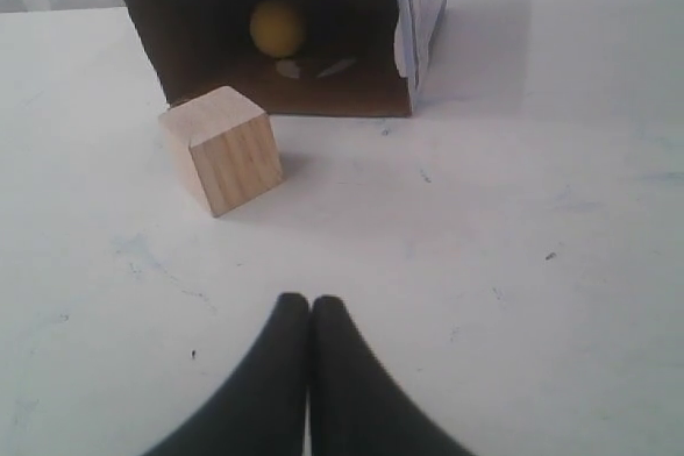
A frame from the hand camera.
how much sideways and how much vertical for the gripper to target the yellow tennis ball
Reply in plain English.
To point right at the yellow tennis ball, I need to shift 2.4 cm to the left and 3.1 cm up.
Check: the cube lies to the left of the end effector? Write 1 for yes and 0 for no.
1
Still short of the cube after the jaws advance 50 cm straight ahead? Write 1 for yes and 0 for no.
0
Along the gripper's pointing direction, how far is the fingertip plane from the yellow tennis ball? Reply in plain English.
Counting only the direction the gripper points, the yellow tennis ball is ahead of the jaw tips by 42.8 cm.
